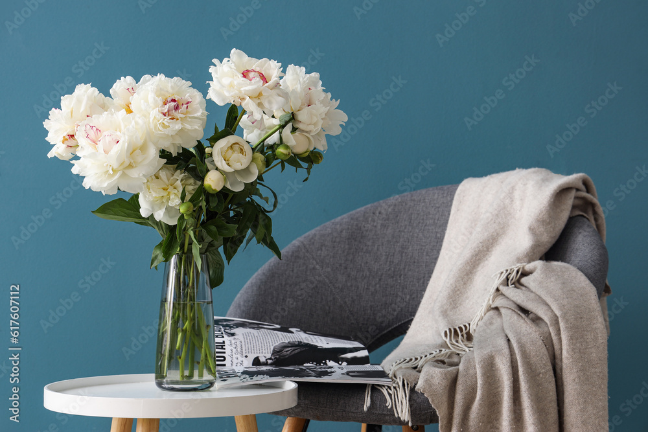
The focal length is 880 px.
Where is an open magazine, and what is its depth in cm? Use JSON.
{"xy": [288, 355], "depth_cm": 169.5}
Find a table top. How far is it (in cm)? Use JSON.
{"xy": [162, 401], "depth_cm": 127.5}
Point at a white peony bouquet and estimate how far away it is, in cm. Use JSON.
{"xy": [191, 166], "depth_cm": 135.1}
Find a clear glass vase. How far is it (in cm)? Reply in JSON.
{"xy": [185, 328], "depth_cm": 134.8}
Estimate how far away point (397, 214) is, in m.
2.088
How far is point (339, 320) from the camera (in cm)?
200.0
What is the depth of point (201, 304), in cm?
136.6
